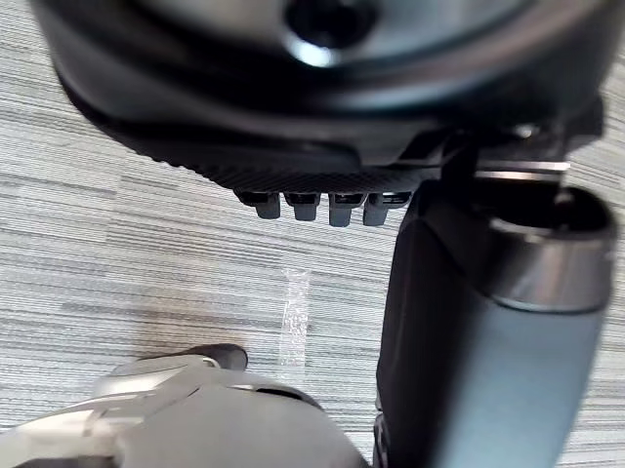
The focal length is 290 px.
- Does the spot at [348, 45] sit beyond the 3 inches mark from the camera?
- no
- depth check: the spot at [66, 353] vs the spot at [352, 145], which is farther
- Between the spot at [66, 353] and the spot at [352, 145], the object deeper in the scene is the spot at [66, 353].
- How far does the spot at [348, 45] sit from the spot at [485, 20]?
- A string stretched from the spot at [485, 20] to the spot at [348, 45] would measure 0.6 inches.
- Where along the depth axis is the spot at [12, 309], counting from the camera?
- The depth of the spot at [12, 309] is 17.8 inches.
